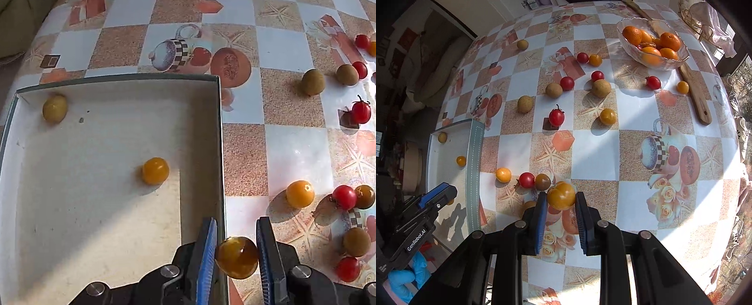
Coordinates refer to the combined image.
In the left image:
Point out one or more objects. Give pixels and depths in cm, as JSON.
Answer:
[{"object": "white tray", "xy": [219, 143], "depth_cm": 17.8}, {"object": "dark amber tomato", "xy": [236, 257], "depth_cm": 10.7}]

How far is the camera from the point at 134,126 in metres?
0.221

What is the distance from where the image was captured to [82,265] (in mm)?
184

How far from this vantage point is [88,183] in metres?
0.206

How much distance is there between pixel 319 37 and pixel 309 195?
0.204m

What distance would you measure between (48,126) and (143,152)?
114mm

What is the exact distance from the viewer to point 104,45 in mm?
262

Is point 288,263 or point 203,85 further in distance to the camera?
point 203,85

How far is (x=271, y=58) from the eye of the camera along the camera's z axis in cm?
24.1

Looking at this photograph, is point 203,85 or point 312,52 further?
point 312,52

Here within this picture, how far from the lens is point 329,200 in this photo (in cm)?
19.0

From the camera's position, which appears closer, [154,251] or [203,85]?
[154,251]

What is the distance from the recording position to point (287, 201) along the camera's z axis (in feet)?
0.636

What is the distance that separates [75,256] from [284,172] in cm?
19.9

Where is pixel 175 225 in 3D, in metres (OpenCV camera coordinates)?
(-0.012, 0.058, 0.192)

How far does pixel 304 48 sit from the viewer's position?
24.4 centimetres

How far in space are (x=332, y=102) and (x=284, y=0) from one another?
0.169 meters

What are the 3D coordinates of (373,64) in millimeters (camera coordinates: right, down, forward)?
(229, -118, 235)
